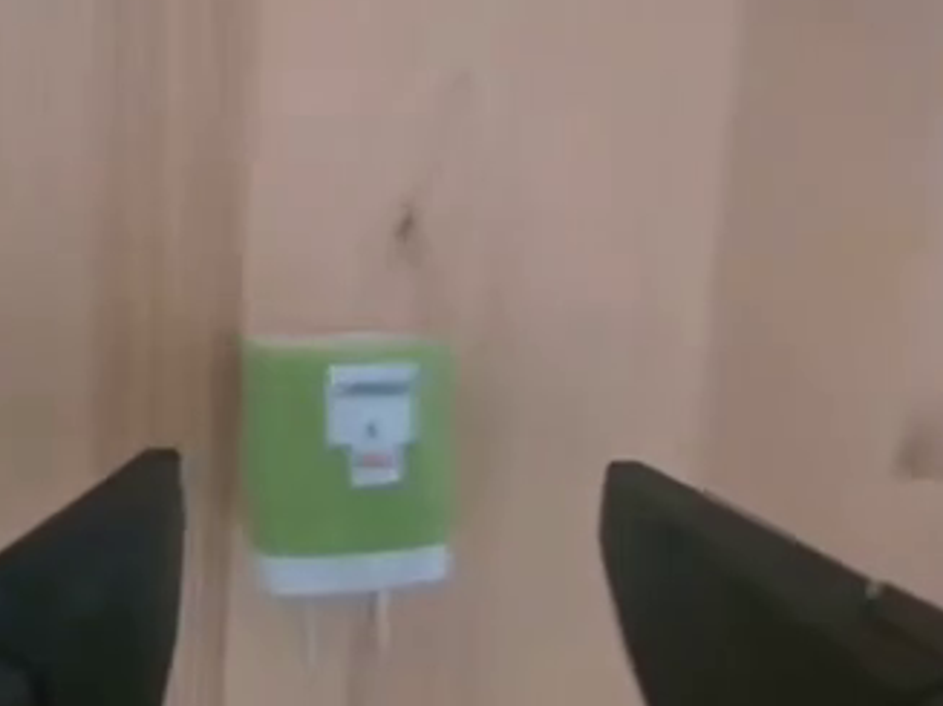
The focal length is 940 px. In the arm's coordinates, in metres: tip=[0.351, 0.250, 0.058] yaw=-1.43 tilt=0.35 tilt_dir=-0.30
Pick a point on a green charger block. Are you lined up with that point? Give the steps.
Green charger block: at (350, 396)
Going straight down, the gripper lands at: (373, 462)
Error right in the image ≈ -0.004 m
Error up in the image ≈ 0.011 m
Image right, in the arm's axes = (cos(yaw), sin(yaw)) = (cos(-1.43), sin(-1.43)) = (0.140, -0.990)
Image up, in the arm's axes = (-sin(yaw), cos(yaw)) = (0.990, 0.140)
Move = error right · image right + error up · image up = -0.004 · (0.140, -0.990) + 0.011 · (0.990, 0.140) = (0.010, 0.005) m
Goal = tip + move = (0.351, 0.250) + (0.010, 0.005) = (0.361, 0.255) m
Distance to move = √(0.010² + 0.005²) = 0.011 m
Lined up (within 0.02 m)? 0.011 < 0.02, so yes
